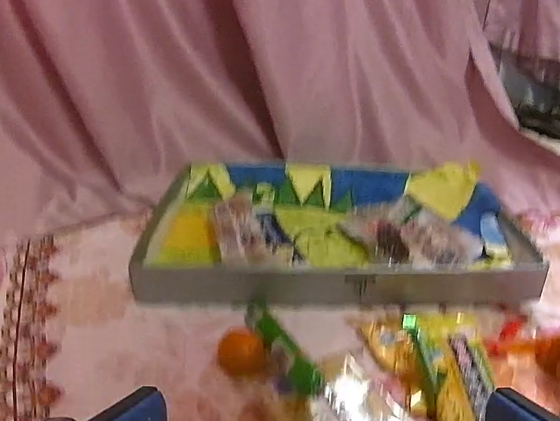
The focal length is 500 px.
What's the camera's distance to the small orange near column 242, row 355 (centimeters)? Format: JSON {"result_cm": 32.1}
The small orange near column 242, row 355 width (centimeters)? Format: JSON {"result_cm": 3.3}
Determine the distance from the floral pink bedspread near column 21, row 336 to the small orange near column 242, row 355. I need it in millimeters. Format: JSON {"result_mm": 178}
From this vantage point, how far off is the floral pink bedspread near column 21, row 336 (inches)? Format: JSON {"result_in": 12.9}
